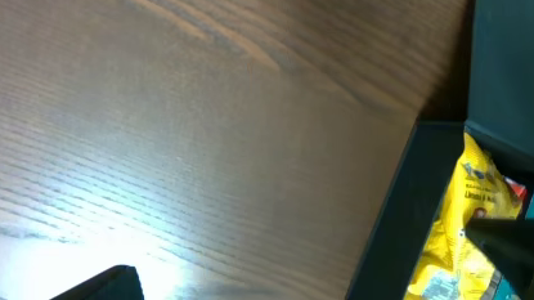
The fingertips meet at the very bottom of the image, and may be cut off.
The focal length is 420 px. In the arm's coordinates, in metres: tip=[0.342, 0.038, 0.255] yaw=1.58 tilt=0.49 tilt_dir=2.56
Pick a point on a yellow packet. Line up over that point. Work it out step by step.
Yellow packet: pixel (453, 269)
Going straight down, the gripper lands at: (236, 164)
Error right in the picture ≈ 0.154 m
Error up in the picture ≈ -0.074 m
Picture right, in the arm's axes = (cos(yaw), sin(yaw)) = (cos(1.58), sin(1.58)) = (-0.009, 1.000)
Picture up, in the arm's axes = (-sin(yaw), cos(yaw)) = (-1.000, -0.009)
Move = error right × picture right + error up × picture up = 0.154 × (-0.009, 1.000) + (-0.074) × (-1.000, -0.009) = (0.073, 0.155) m
Target = tip + move = (0.342, 0.038) + (0.073, 0.155) = (0.415, 0.193) m
Length of the move = √(0.073² + 0.155²) = 0.171 m
Lined up before the move (within 0.02 m)? 0.171 ≥ 0.02, so no
